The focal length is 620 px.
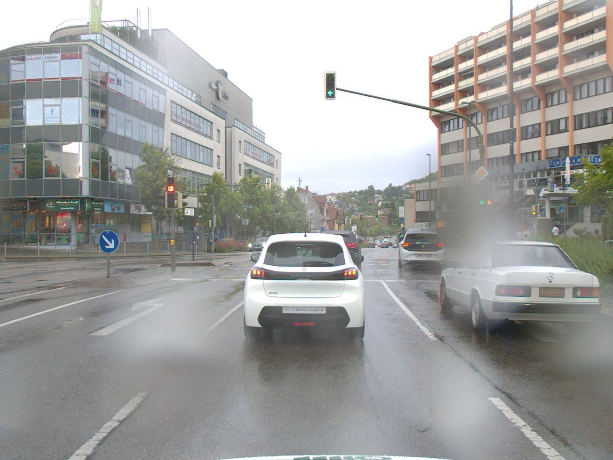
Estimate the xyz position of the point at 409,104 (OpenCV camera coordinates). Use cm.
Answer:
(395, -460, 2367)

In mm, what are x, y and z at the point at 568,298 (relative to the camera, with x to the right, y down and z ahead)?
(3613, 900, 8510)

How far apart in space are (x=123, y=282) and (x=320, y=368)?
995 cm

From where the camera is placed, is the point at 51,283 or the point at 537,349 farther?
the point at 51,283

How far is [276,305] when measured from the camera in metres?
7.89

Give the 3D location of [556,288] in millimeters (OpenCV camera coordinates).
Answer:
(3328, 736, 8217)

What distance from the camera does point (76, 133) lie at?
5140 cm

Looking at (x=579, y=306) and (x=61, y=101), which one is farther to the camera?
(x=61, y=101)

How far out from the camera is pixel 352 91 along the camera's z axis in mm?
23516

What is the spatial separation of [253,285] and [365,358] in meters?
1.70

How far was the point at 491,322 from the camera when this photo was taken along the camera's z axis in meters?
9.01

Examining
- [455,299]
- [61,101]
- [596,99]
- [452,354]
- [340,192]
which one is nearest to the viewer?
[452,354]

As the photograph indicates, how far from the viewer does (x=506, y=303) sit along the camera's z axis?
8.59 metres

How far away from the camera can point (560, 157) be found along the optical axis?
7589 centimetres

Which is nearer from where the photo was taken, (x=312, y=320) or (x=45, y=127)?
(x=312, y=320)

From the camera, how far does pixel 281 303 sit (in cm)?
790

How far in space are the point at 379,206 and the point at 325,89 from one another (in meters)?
15.9

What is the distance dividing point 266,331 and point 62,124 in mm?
48416

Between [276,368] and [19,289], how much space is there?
9.21 metres

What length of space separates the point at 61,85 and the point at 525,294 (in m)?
50.5

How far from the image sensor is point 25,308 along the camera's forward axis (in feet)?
37.4

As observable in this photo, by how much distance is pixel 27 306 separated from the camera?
11.7 m

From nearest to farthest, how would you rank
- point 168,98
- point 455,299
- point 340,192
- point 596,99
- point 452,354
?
point 452,354, point 340,192, point 455,299, point 168,98, point 596,99
